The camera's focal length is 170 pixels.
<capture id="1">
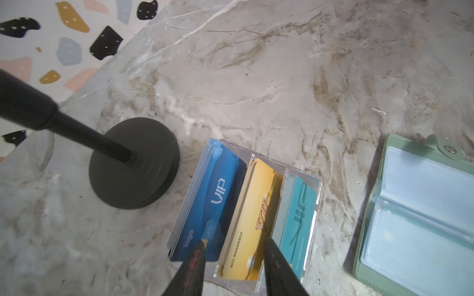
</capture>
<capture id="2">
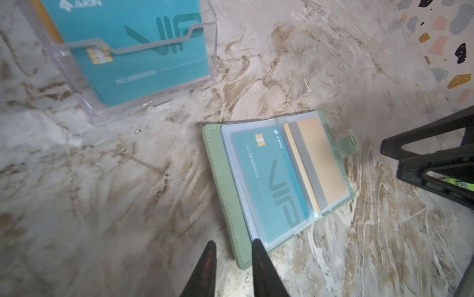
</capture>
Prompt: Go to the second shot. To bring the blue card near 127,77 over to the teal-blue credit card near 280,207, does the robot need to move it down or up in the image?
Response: Down

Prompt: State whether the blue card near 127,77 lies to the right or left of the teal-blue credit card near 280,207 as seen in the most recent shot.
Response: Left

